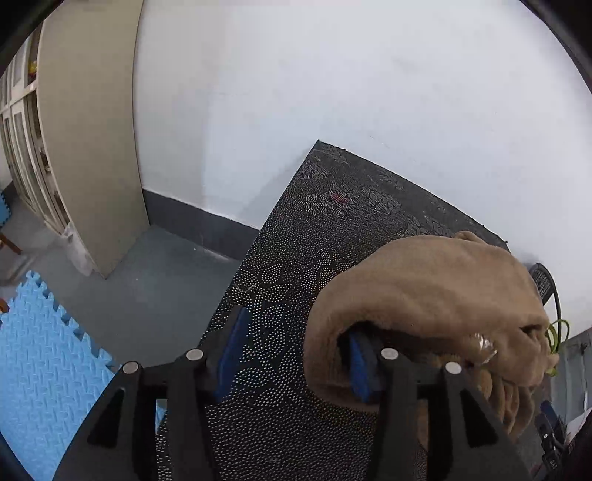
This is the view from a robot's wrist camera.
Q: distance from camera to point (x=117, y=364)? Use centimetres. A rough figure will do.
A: Roughly 65 centimetres from the viewpoint.
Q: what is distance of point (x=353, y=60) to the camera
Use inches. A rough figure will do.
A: I'd estimate 15 inches.
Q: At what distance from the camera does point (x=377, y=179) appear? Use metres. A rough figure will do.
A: I'd estimate 0.51 metres.
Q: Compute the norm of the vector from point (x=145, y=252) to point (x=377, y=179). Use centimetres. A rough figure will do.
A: I'd say 111 centimetres.
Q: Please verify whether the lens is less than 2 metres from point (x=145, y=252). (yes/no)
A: yes
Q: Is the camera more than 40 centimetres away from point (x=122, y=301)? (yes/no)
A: yes
